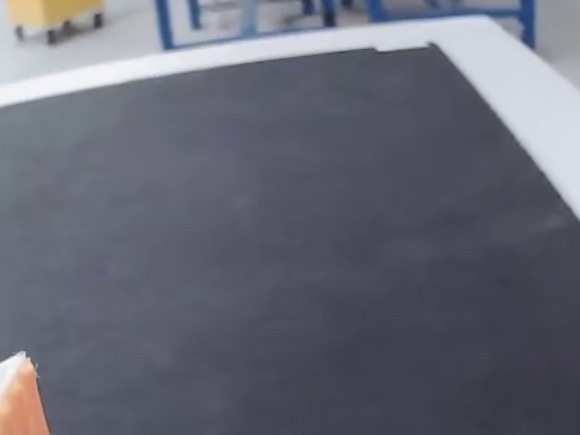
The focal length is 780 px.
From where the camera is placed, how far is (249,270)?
518 mm

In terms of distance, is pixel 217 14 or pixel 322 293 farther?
pixel 217 14

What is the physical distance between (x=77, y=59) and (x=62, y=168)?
133.02 inches

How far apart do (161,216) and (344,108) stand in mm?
258

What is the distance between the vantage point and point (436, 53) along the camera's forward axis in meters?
0.93

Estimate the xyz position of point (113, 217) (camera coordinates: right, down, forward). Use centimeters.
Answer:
(-14.4, -0.1, 61.9)

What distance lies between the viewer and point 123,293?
51.2 centimetres

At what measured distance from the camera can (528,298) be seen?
45.2 centimetres

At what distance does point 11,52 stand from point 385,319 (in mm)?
4413

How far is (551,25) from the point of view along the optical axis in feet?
12.48

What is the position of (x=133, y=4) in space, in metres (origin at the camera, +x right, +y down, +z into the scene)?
(-1.063, -1.447, 4.930)

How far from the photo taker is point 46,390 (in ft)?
1.39

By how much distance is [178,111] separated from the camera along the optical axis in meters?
0.84

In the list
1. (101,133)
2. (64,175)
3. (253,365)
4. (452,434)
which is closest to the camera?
(452,434)

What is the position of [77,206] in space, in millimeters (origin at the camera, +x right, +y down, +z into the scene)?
(-184, -11, 647)

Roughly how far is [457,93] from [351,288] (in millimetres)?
383

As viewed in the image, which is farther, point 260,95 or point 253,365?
point 260,95

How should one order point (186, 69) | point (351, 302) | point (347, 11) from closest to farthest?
point (351, 302)
point (186, 69)
point (347, 11)

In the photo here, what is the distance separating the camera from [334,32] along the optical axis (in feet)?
3.55

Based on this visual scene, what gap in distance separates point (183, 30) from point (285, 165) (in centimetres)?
356.2

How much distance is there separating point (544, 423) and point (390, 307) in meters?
0.14

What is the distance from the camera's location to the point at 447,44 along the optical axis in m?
0.98

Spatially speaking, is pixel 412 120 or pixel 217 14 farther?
pixel 217 14
